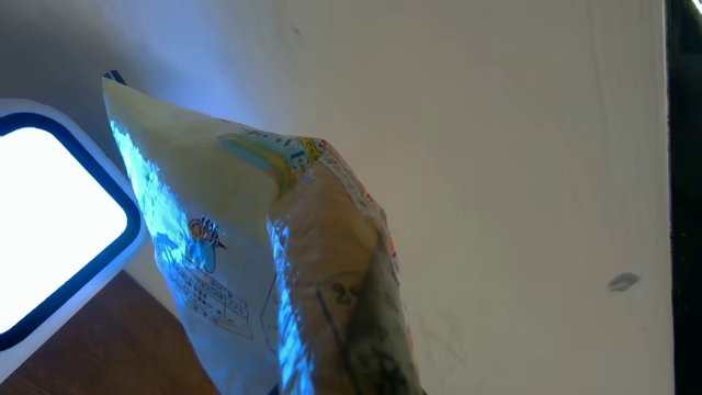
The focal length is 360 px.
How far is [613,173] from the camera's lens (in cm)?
21.7

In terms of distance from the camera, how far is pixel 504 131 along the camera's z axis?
20.7 cm

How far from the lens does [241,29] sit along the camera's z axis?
184 millimetres

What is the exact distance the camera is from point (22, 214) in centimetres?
15.0

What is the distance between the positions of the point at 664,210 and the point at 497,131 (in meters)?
0.130

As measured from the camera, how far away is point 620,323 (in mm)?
283

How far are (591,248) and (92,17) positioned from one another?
1.100ft

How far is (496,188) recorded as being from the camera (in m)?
0.226

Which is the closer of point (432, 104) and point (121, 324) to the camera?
point (432, 104)

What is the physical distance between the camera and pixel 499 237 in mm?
245

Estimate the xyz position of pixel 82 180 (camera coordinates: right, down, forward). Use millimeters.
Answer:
(-130, -8, 173)

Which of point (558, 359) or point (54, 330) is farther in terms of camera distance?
point (558, 359)

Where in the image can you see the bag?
(280, 258)

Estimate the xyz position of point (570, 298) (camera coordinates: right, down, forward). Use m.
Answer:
(0.172, 0.079, 0.271)

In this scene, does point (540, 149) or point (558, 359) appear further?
point (558, 359)

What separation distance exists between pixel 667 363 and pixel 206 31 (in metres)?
0.439

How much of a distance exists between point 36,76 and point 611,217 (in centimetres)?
36.1

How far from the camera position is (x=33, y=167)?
0.515 ft
